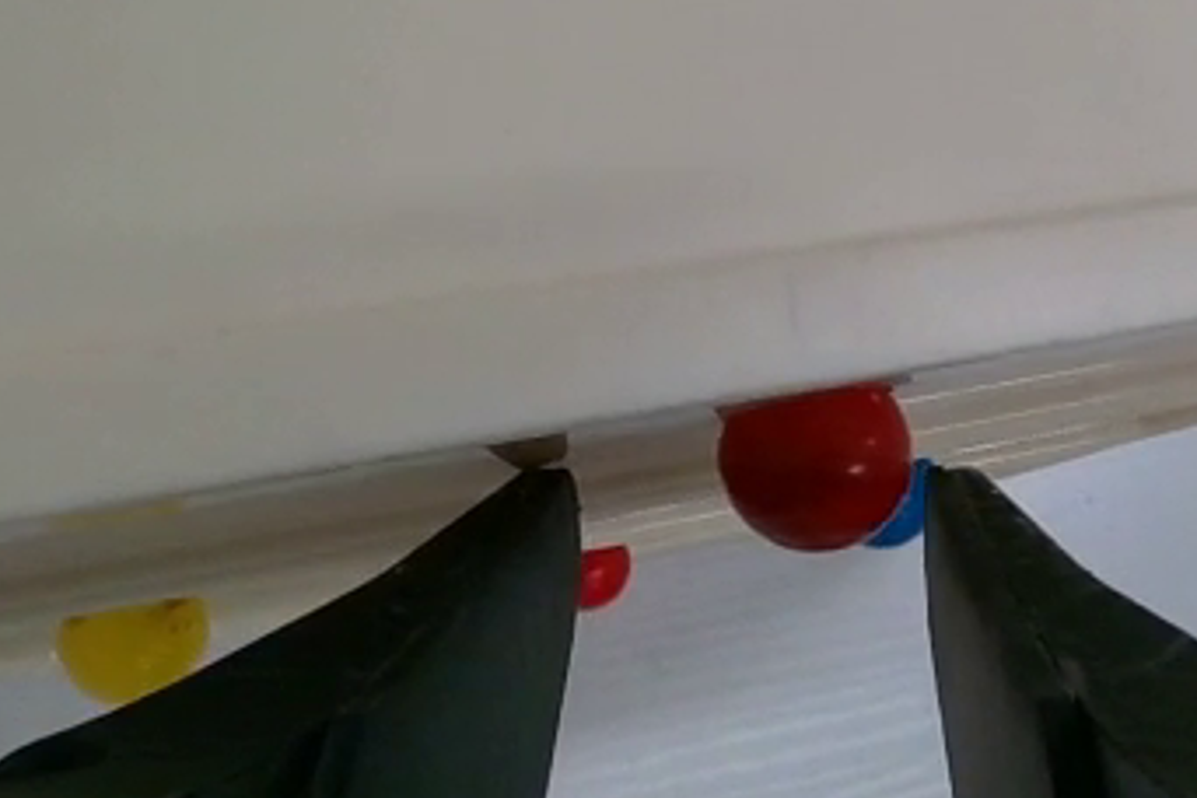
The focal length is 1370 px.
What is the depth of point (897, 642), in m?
0.34
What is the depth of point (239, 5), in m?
0.09
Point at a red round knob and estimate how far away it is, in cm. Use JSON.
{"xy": [820, 463], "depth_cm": 13.1}
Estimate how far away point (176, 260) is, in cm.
8.8
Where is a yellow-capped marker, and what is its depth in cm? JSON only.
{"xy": [127, 656], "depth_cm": 18.3}
